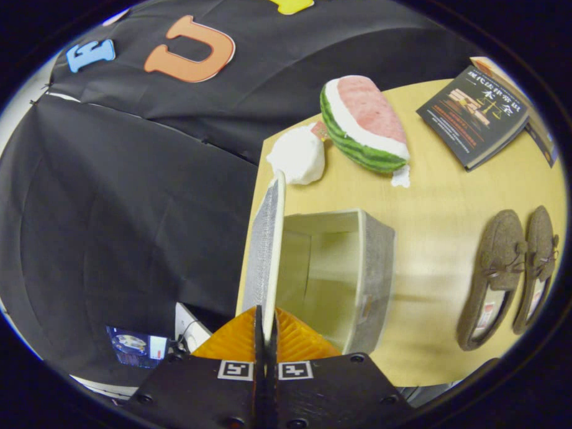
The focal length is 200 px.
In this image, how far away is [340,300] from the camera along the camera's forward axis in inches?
13.63

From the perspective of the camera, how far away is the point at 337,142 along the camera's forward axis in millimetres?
365

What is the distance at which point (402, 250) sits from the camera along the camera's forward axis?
1.011 feet

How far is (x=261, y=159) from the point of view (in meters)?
0.74

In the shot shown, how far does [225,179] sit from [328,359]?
1008mm

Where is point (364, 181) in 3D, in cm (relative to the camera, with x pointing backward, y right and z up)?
(-40.9, 17.1, 8.3)

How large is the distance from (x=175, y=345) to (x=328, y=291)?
0.92m

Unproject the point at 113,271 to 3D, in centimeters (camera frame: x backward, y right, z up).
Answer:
(-64.2, -81.0, -30.6)

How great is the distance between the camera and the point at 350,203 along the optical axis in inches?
16.50

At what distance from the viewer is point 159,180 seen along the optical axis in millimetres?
777

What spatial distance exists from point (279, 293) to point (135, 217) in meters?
0.78

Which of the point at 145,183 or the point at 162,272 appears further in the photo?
the point at 162,272

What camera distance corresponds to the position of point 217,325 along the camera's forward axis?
3.254ft

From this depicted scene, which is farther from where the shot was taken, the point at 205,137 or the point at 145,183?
the point at 205,137

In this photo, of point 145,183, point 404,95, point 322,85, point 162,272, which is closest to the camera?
point 404,95

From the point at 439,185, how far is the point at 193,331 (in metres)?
1.03

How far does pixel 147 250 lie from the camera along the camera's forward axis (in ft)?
2.51

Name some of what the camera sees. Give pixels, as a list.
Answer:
- lid (267, 241)
